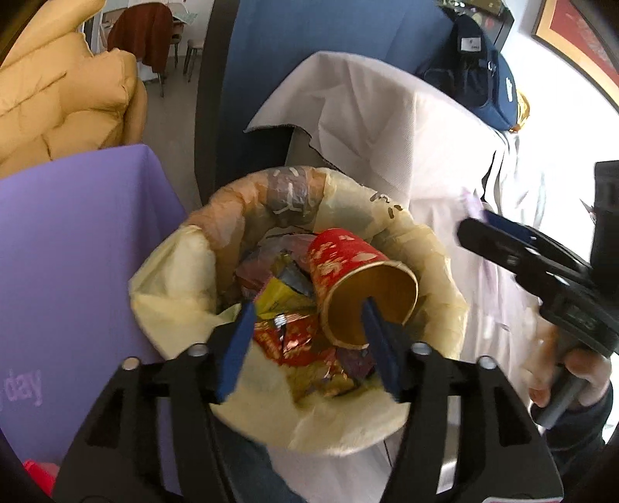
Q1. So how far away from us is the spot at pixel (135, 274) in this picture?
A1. Its depth is about 13.7 centimetres.

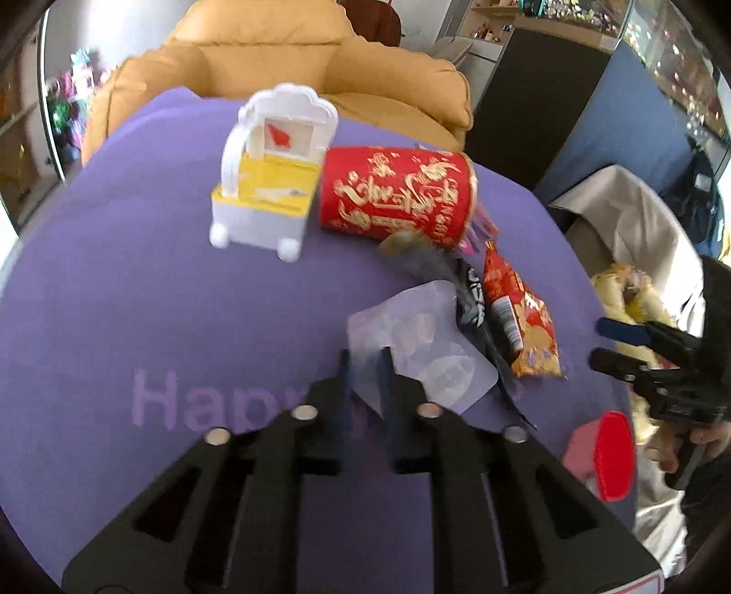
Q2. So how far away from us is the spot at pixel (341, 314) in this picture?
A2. Its depth is about 14.3 centimetres.

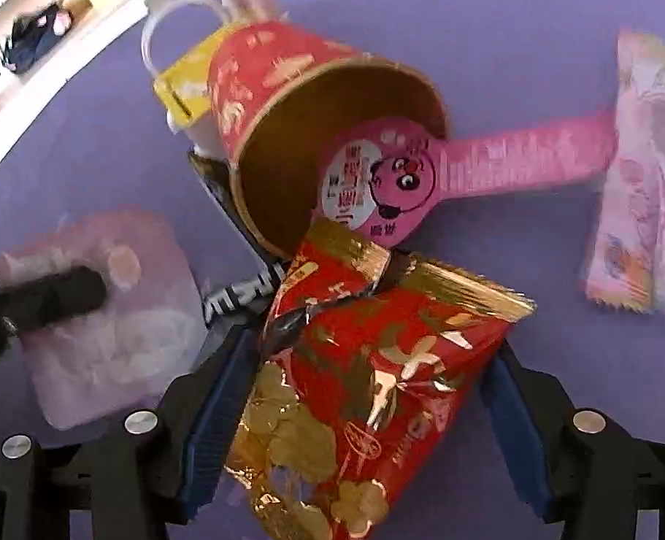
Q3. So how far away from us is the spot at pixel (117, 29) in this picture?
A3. Its depth is about 137.1 centimetres.

